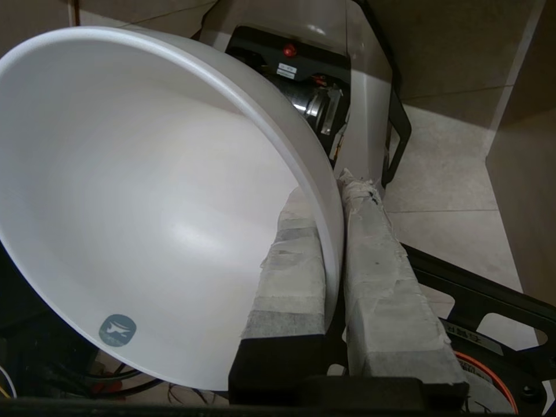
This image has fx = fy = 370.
**Question:** Of the two, the surface at (498, 87) and the surface at (519, 234), which one is farther back?
(A) the surface at (498, 87) (B) the surface at (519, 234)
**Answer:** A

**Question:** At what distance from the camera does the surface at (536, 61) appear?
(A) 34.2 cm (B) 18.1 cm (C) 9.6 cm (D) 64.4 cm
**Answer:** D

**Question:** need distance the surface at (430, 169) to the surface at (545, 196)
(A) 4.7 cm (B) 10.3 cm (C) 22.6 cm (D) 49.4 cm
**Answer:** D

